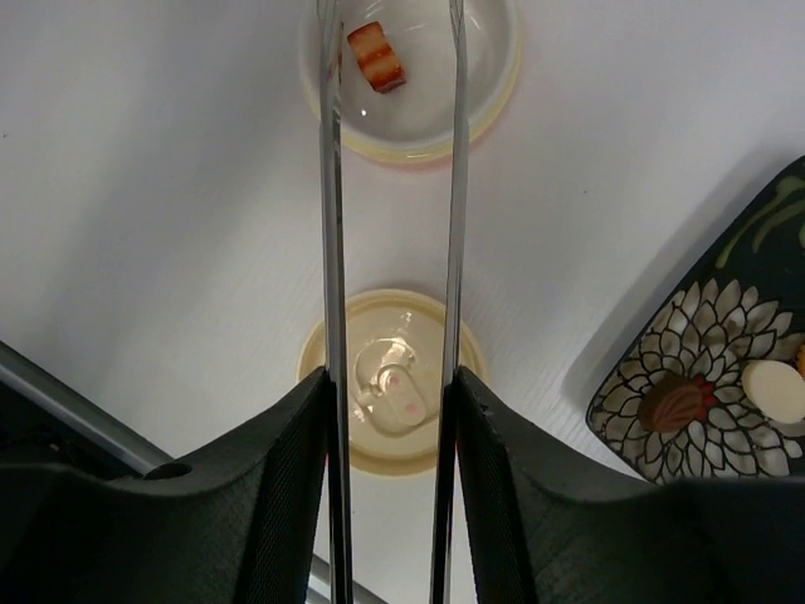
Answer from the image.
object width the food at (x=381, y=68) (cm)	2
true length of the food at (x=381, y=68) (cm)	4
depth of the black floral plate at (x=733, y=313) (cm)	28
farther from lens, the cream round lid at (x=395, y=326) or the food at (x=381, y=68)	cream round lid
